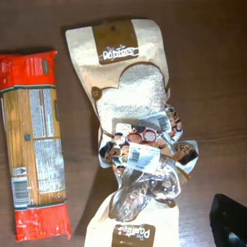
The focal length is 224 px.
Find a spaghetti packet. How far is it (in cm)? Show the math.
Location: (33, 144)
Endpoints: (7, 148), (60, 143)
Apparent size = sqrt((60 - 7)^2 + (148 - 143)^2) = 53 px
Physical size: about 8.0 cm
Distance = focal length * physical size / apparent size = 224 * 8.0 / 53 = 33.8 cm
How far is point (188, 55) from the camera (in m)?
0.41
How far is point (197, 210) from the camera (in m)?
0.40
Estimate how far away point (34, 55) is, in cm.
34.6
